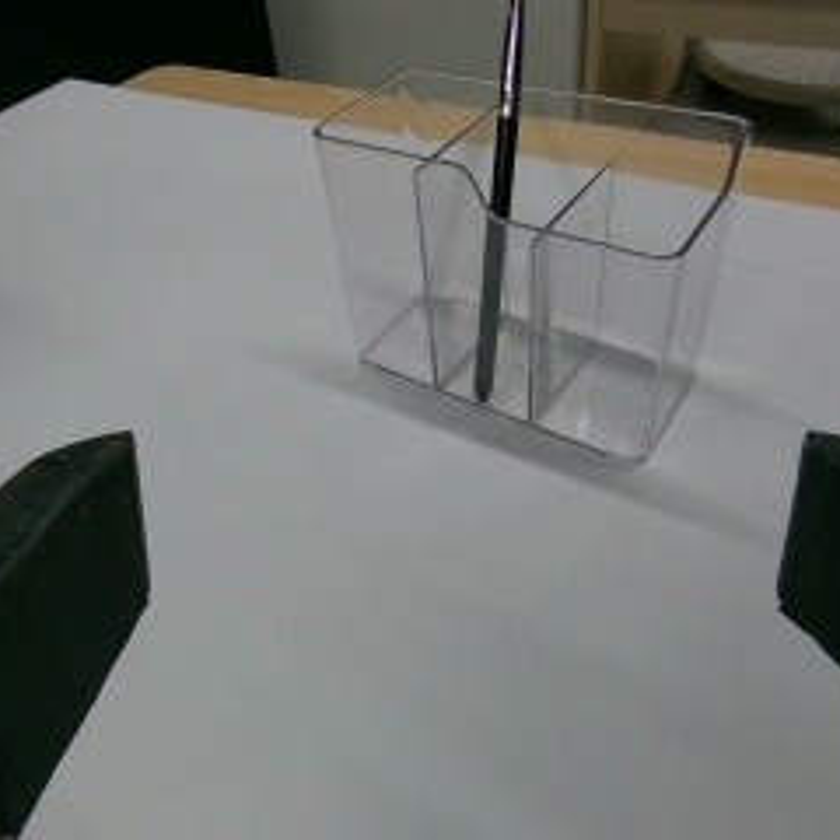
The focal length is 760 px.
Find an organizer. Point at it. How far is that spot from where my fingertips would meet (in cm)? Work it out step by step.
Where the fingertips would meet: at (453, 464), depth: about 11.2 cm
Organizer: at (624, 169), depth: about 25.9 cm
Ahead = object depth - fingertip depth = 25.9 - 11.2 = 14.7 cm
Right of the fingertips: about 7.0 cm
Down from the fingertips: about -9.2 cm
Straight-line distance = sqrt(ahead^2 + right^2 + down^2) = sqrt(14.7^2 + 7.0^2 + (-9.2)^2) = 18.7 cm
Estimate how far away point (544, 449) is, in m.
0.276
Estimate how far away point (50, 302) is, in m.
0.386
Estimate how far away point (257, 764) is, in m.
0.205
